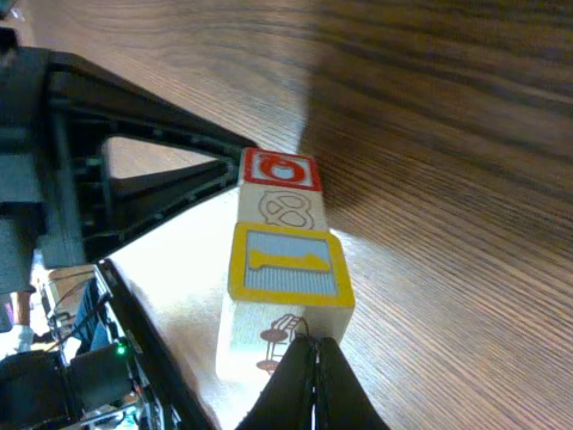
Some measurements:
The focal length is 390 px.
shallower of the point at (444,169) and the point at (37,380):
The point at (444,169)
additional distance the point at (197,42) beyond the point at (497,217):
13 cm
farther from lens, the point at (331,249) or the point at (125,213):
The point at (125,213)
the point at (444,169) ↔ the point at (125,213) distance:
12 cm
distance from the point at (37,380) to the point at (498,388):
43 cm
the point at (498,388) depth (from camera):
12 cm
